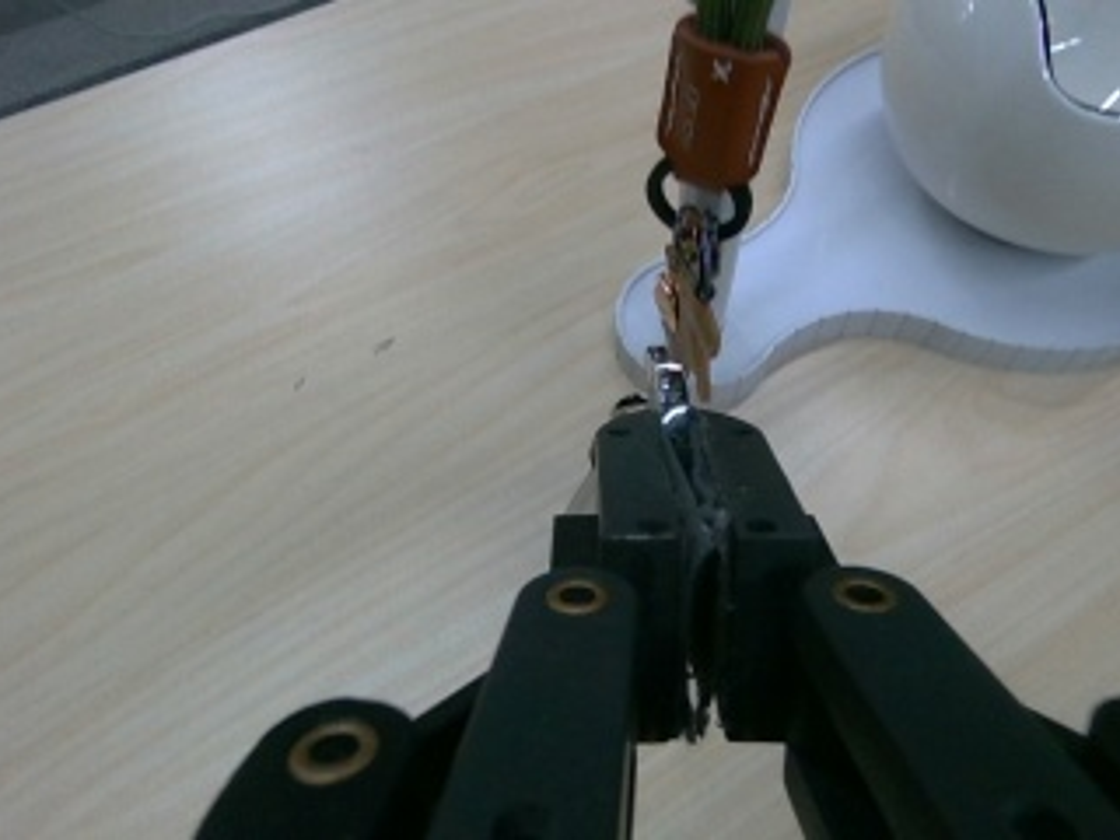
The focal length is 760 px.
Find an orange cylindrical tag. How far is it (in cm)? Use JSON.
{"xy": [722, 82], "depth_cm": 15.2}
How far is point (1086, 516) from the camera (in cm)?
25.0
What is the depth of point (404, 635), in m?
0.23
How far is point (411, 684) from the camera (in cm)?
22.4
